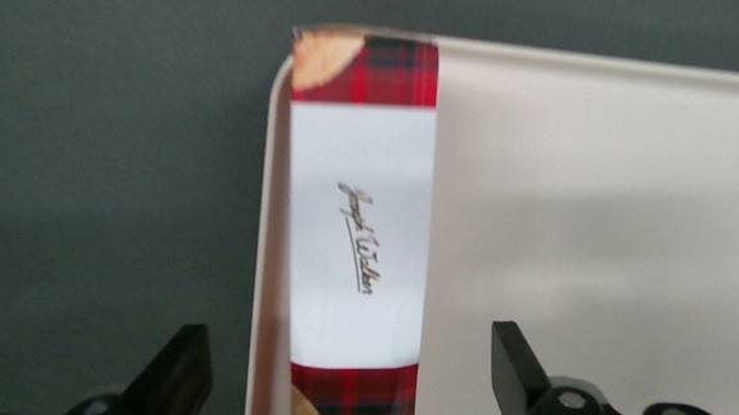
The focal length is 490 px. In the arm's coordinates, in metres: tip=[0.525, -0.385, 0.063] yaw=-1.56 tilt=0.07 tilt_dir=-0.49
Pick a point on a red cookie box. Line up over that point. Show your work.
Red cookie box: pixel (359, 264)
Where the gripper would land: (346, 325)
Offset right in the picture ≈ 0.005 m
Offset up in the picture ≈ 0.027 m
Picture right, in the arm's axes = (cos(yaw), sin(yaw)) = (cos(-1.56), sin(-1.56)) = (0.011, -1.000)
Picture up, in the arm's axes = (-sin(yaw), cos(yaw)) = (1.000, 0.011)
Move = offset right * picture right + offset up * picture up = 0.005 * (0.011, -1.000) + 0.027 * (1.000, 0.011) = (0.027, -0.005) m
Target = tip + move = (0.525, -0.385) + (0.027, -0.005) = (0.552, -0.390) m
Length of the move = sqrt(0.027^2 + (-0.005)^2) = 0.027 m
Lined up before the move (within 0.02 m)? 0.027 >= 0.02, so no
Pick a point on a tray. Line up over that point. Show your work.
Tray: pixel (607, 237)
Where the gripper would land: (346, 325)
Offset right in the picture ≈ 0.116 m
Offset up in the picture ≈ 0.013 m
Picture right, in the arm's axes = (cos(yaw), sin(yaw)) = (cos(-1.56), sin(-1.56)) = (0.011, -1.000)
Picture up, in the arm's axes = (-sin(yaw), cos(yaw)) = (1.000, 0.011)
Move = offset right * picture right + offset up * picture up = 0.116 * (0.011, -1.000) + 0.013 * (1.000, 0.011) = (0.014, -0.116) m
Target = tip + move = (0.525, -0.385) + (0.014, -0.116) = (0.539, -0.501) m
Length of the move = sqrt(0.014^2 + (-0.116)^2) = 0.117 m
Lined up before the move (within 0.02 m)? 0.117 >= 0.02, so no
